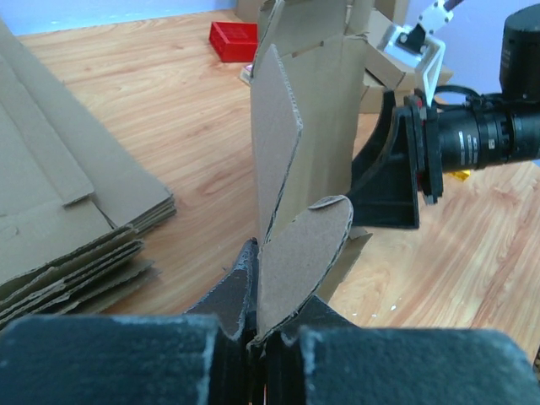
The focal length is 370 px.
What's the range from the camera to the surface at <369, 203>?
In this image, the depth of the surface at <369, 203> is roughly 31.7cm.
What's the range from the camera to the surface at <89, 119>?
In this image, the depth of the surface at <89, 119> is roughly 36.8cm.
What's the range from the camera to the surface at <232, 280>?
In this image, the depth of the surface at <232, 280> is roughly 10.1cm.
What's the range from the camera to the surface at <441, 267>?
In this image, the depth of the surface at <441, 267> is roughly 42.3cm.
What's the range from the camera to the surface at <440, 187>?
In this image, the depth of the surface at <440, 187> is roughly 31.1cm.
